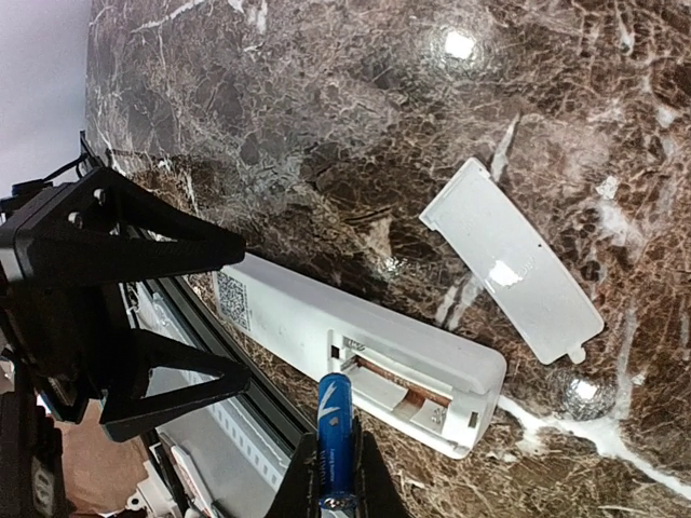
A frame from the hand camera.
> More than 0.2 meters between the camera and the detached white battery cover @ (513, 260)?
No.
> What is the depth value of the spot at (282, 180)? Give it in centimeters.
16.2 centimeters.
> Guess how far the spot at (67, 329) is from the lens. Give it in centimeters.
12.2 centimeters.
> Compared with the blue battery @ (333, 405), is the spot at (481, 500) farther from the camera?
Yes.
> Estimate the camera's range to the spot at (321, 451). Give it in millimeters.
87 millimeters.
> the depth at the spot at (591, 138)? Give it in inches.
2.9 inches.
